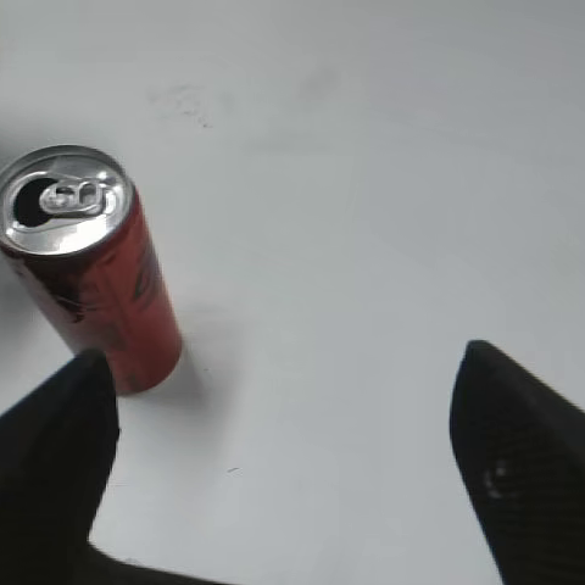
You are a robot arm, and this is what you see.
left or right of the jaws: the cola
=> Left
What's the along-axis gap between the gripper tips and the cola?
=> 0.110 metres
